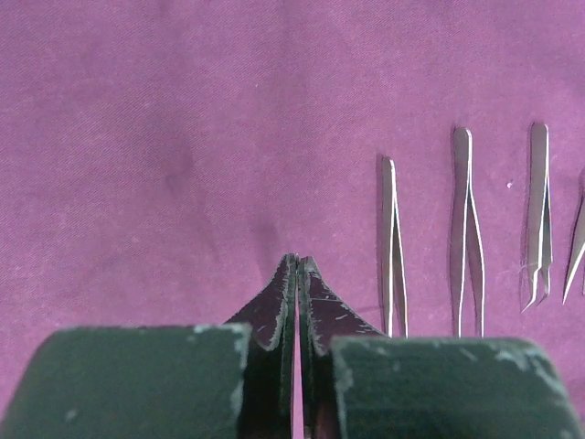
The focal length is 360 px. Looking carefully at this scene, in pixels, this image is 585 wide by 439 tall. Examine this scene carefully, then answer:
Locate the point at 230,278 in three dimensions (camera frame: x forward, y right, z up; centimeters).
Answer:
(17.5, -3.2, -2.9)

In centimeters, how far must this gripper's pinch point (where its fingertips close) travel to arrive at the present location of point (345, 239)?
4.1

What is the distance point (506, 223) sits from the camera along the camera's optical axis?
0.199 m

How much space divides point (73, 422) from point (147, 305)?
0.152 meters

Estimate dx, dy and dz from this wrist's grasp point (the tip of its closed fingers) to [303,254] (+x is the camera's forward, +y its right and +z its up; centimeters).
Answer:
(3.0, 0.2, 0.2)

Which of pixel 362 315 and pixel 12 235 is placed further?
pixel 362 315

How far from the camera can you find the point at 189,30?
142 mm

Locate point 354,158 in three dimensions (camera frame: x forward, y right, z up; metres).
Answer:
(0.170, 0.027, 0.029)

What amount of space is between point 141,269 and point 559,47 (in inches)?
9.09

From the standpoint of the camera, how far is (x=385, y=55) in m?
0.160

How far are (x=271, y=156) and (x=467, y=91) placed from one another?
101 millimetres

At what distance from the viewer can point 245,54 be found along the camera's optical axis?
0.149m

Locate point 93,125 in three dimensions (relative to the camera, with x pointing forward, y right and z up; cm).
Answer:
(14.5, -8.3, 3.9)

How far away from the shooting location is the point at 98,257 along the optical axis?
160 millimetres

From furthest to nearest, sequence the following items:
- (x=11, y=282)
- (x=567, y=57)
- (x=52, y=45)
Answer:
(x=567, y=57), (x=11, y=282), (x=52, y=45)

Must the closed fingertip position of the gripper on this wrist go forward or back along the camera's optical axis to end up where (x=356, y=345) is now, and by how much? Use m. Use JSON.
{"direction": "back", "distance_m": 0.116}

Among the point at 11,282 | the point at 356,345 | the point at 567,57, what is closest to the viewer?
the point at 356,345

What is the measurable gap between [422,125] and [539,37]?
0.237 feet

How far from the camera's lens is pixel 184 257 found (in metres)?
0.167

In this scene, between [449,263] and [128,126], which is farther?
[449,263]

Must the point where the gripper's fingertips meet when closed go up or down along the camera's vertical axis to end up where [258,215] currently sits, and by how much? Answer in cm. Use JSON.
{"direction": "up", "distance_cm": 2.1}

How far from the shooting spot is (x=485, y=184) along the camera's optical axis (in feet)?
0.621

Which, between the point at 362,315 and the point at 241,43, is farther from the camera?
the point at 362,315

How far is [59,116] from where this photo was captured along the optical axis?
0.142 meters

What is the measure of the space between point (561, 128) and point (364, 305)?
14.2 centimetres

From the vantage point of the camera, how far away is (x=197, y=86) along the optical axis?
14.8 centimetres

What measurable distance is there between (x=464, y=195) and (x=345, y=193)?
67 mm
